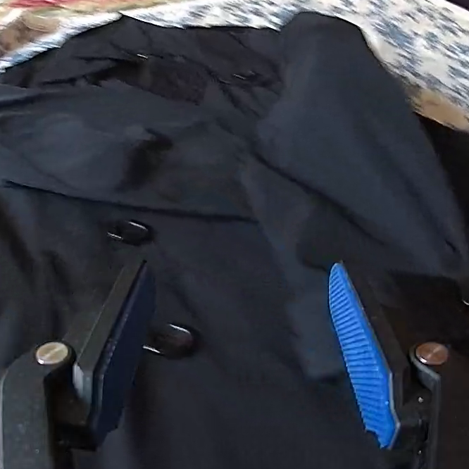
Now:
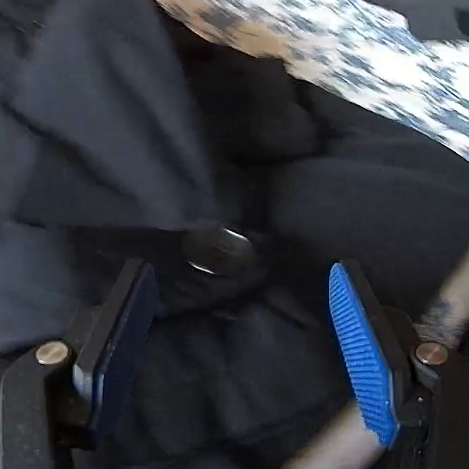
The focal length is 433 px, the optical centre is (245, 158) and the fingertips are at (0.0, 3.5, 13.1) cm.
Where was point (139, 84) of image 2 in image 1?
[392, 147]
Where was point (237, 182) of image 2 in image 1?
out of view
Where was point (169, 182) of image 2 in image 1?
[428, 237]
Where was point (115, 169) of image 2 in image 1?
[378, 222]
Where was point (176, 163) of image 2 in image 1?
[432, 220]
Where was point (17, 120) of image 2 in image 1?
[276, 172]
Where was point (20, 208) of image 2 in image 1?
[305, 254]
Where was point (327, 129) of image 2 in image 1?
out of view
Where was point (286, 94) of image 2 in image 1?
out of view
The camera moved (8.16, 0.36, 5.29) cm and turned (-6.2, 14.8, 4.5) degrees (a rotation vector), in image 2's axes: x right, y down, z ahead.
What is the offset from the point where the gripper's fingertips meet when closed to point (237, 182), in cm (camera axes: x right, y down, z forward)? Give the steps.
Match in image 1: out of view, so can't triangulate
Depth by eye ≈ 22.0 cm
Right of the camera = (x - centre x) × depth / focal length = (237 - 245) × 22.0 / 433 = -0.4 cm
Down from the camera = (y - centre y) × depth / focal length = (182 - 158) × 22.0 / 433 = 1.2 cm
From the fingertips = (right, down, depth) - fingertips = (-0.4, 1.2, 22.0) - (0.0, 3.5, 13.1) = (-0.4, -2.3, 8.9) cm
Is that point where the fingertips would close? no
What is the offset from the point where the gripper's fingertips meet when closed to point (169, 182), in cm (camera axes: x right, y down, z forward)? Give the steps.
Match in image 1: (428, 237)
Lens distortion: too large to triangulate
Depth by eye ≈ 21.0 cm
Right of the camera = (x - centre x) × depth / focal length = (169 - 245) × 21.0 / 433 = -3.7 cm
Down from the camera = (y - centre y) × depth / focal length = (182 - 158) × 21.0 / 433 = 1.2 cm
From the fingertips = (right, down, depth) - fingertips = (-3.7, 1.2, 21.0) - (0.0, 3.5, 13.1) = (-3.7, -2.3, 7.9) cm
Is that point where the fingertips would close? no
